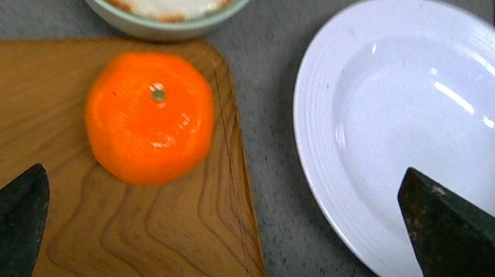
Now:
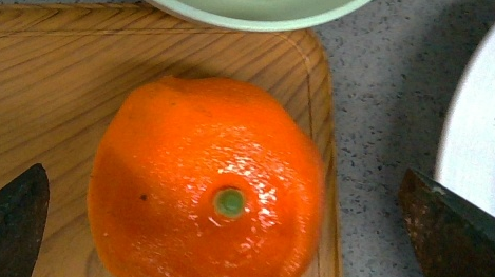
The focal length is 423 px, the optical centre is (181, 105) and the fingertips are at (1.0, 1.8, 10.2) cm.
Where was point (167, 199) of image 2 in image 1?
[126, 94]
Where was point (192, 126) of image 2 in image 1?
[139, 64]
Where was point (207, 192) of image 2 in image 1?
[147, 90]
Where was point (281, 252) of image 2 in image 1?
[190, 123]
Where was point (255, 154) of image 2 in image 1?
[173, 77]
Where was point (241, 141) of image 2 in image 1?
[165, 71]
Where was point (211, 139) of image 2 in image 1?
[149, 69]
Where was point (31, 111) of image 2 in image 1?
[48, 94]
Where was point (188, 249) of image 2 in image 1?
[138, 118]
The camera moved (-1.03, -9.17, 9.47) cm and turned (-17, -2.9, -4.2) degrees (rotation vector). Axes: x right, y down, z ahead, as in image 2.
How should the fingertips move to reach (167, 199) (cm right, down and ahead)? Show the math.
In image 1: (126, 94)
Lens distortion: small
Without the rotation = (126, 94) rotated by (17, 2.9, 4.2) degrees = (151, -39)
Parallax in y = -39 − 199 = -238 px
Pixels from centre = -39 − 105 = -144 px
Depth = (focal length × move down − pixels from centre × move ahead) ÷ parallax = (423 × (-9.17) − (-144) × 9.47) ÷ (-238) = (-3878.91 − (-1363.68)) ÷ (-238) = -2515.23 ÷ (-238) = 10.6 cm
Right of the camera = (x − centre x) × depth ÷ focal length = (167 − 181) × 10.6 ÷ 423 = -0.4 cm
Down from the camera = (y − centre y) × depth ÷ focal length = (199 − 105) × 10.6 ÷ 423 = 2.4 cm
Offset = (right, down, depth) − fingertips = (-0.4, 2.4, 10.6) − (1.0, 1.8, 10.2) = (-1.4, 0.6, 0.4) cm
Would closing now pinch that exact spot? yes
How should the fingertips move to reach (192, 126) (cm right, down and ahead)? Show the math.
In image 1: (139, 64)
Lens distortion: small
Without the rotation = (139, 64) rotated by (17, 2.9, 4.2) degrees = (166, -73)
Parallax in y = -73 − 126 = -199 px
Pixels from centre = -73 − 105 = -178 px
Depth = (focal length × move down − pixels from centre × move ahead) ÷ parallax = (423 × (-9.17) − (-178) × 9.47) ÷ (-199) = (-3878.91 − (-1685.66)) ÷ (-199) = -2193.25 ÷ (-199) = 11.0 cm
Right of the camera = (x − centre x) × depth ÷ focal length = (192 − 181) × 11.0 ÷ 423 = 0.3 cm
Down from the camera = (y − centre y) × depth ÷ focal length = (126 − 105) × 11.0 ÷ 423 = 0.5 cm
Offset = (right, down, depth) − fingertips = (0.3, 0.5, 11.0) − (1.0, 1.8, 10.2) = (-0.7, -1.3, 0.8) cm
Would closing now pinch that exact spot? maybe
